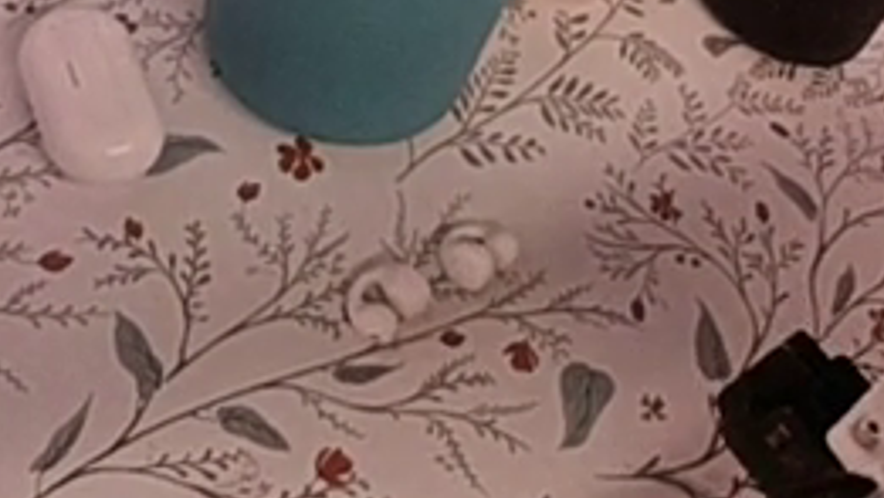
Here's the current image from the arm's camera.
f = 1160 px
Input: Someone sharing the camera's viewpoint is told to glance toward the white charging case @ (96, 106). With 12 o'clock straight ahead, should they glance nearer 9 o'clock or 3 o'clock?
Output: 9 o'clock
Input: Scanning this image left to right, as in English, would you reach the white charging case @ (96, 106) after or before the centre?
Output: before
